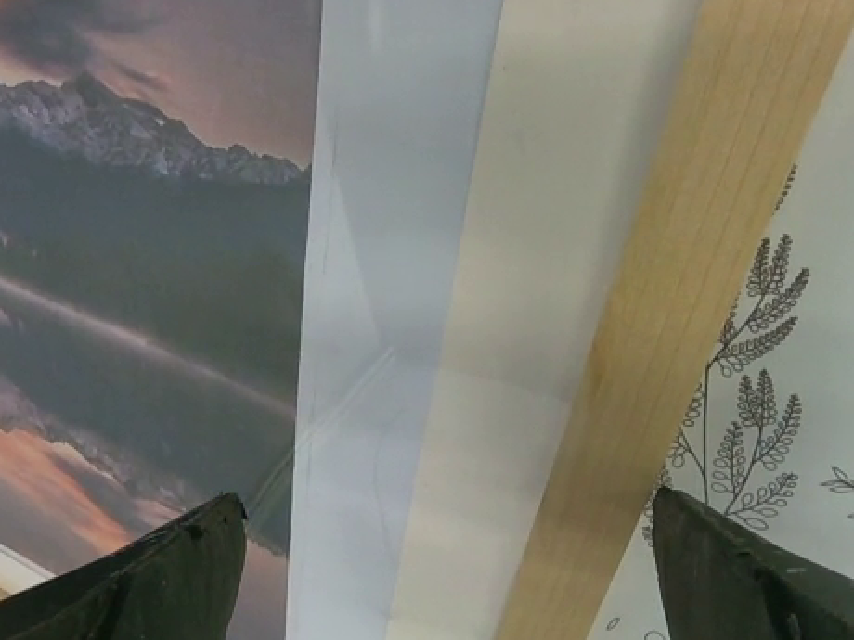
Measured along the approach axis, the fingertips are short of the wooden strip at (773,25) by 0.036 m.
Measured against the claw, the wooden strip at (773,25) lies right.
